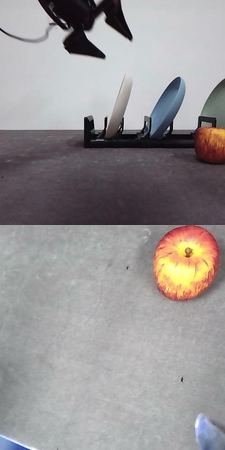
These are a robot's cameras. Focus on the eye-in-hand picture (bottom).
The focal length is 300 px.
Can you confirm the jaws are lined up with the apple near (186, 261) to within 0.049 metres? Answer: No.
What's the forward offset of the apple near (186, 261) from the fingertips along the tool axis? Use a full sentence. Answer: The forward offset of the apple near (186, 261) from the gripper's fingertips along the tool axis is 21.0 centimetres.
